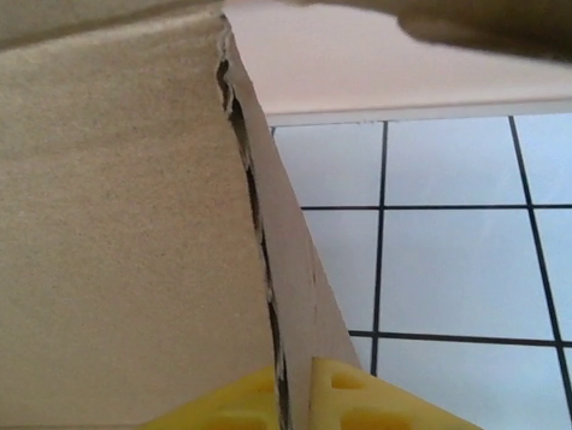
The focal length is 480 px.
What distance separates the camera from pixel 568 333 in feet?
0.85

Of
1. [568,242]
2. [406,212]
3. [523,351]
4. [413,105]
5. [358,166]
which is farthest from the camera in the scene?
[413,105]

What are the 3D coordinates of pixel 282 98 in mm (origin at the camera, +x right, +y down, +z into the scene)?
(-3, -109, 445)

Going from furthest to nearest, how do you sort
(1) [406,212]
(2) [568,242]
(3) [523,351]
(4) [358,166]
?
(4) [358,166] → (1) [406,212] → (2) [568,242] → (3) [523,351]

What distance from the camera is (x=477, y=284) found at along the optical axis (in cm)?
28.9

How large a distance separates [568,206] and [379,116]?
166 millimetres

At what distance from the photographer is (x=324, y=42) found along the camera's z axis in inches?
15.79

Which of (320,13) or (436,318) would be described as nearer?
(436,318)

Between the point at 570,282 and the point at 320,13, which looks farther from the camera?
the point at 320,13

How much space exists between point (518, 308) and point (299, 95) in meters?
0.27

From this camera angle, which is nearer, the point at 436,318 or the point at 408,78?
the point at 436,318

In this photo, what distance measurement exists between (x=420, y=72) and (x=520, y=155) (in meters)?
0.11

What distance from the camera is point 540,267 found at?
0.29m

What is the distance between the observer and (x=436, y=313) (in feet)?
0.93

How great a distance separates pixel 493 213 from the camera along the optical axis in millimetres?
321

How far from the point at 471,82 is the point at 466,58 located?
2.2 centimetres

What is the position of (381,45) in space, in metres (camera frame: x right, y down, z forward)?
(0.079, -0.141, 0.393)

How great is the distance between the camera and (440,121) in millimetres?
392

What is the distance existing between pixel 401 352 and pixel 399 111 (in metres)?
0.22

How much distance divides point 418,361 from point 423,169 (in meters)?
0.15

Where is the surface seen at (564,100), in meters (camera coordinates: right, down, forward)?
(0.225, -0.092, 0.378)

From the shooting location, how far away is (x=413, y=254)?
1.027 feet

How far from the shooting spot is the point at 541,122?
36.7 centimetres
